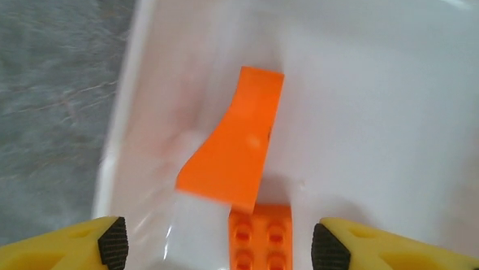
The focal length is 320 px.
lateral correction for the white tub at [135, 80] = left
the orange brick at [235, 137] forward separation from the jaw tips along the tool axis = 5 centimetres
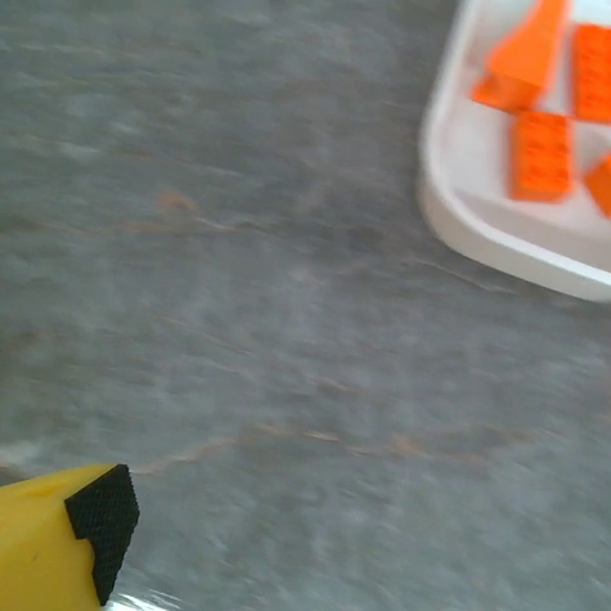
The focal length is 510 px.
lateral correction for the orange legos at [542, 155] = right
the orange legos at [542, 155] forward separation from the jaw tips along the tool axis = 22 centimetres
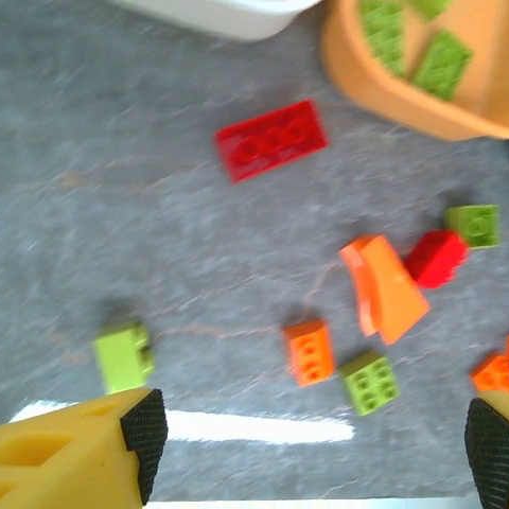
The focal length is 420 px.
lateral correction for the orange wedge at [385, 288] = right
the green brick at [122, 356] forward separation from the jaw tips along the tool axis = 10 centimetres
